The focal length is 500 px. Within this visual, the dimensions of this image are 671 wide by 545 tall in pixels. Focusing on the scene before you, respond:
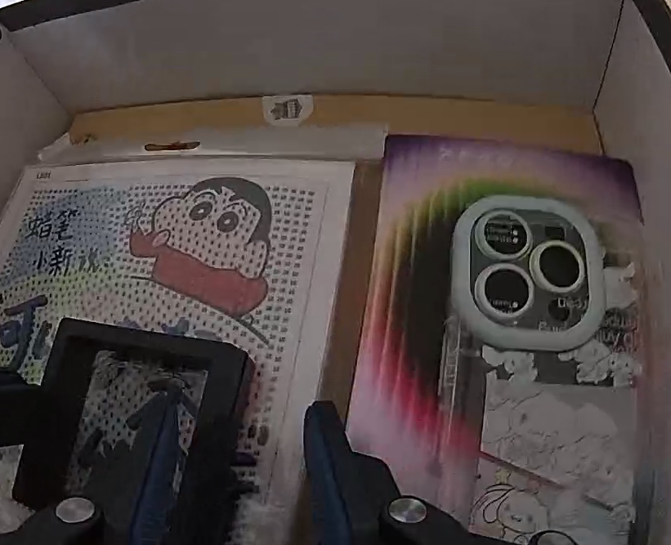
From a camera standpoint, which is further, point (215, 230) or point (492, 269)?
point (215, 230)

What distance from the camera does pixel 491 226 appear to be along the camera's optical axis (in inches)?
6.13

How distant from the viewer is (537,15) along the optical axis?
0.17 m

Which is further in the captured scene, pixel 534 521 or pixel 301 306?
pixel 301 306

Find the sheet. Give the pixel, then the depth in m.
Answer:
(165, 249), 0.182 m

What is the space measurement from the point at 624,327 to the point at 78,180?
22.9cm

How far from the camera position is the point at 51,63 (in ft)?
0.71

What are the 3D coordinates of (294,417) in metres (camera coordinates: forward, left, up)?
(0.151, 0.012, -0.044)

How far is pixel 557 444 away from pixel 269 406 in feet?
0.29

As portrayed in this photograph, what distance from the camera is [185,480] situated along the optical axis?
0.443 ft

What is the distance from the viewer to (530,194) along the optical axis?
6.73 inches

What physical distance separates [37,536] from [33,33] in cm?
23.5

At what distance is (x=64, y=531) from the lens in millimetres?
64

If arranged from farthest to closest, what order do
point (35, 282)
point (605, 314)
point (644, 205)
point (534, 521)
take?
point (35, 282)
point (644, 205)
point (605, 314)
point (534, 521)

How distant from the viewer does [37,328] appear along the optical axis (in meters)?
0.18

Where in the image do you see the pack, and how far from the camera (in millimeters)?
[533,298], 143 millimeters

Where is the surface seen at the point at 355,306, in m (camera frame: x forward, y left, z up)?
(0.164, -0.007, -0.011)

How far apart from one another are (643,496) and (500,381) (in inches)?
2.32

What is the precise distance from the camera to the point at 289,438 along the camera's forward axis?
0.485 ft
